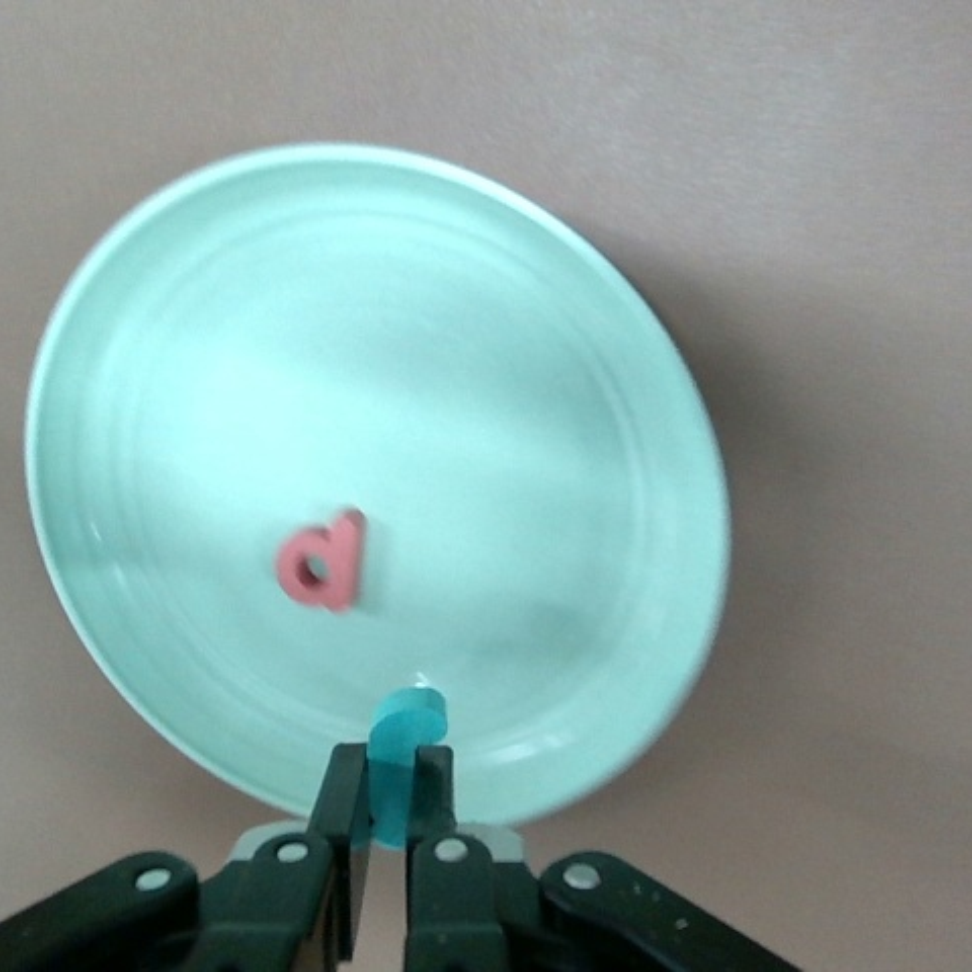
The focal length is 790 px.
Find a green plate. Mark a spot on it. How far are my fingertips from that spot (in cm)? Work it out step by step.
Where the fingertips would meet: at (390, 791), depth ≈ 16.4 cm
Green plate: at (318, 333), depth ≈ 21.5 cm
Forward = object depth - fingertip depth = 21.5 - 16.4 = 5.1 cm
Right of the fingertips ≈ -2.3 cm
Down from the fingertips ≈ -10.6 cm
Distance = √(forward² + right² + down²) = √(5.1² + (-2.3)² + (-10.6)²) = 12.0 cm
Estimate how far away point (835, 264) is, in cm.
18.8
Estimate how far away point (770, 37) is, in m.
0.18
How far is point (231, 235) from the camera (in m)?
0.20
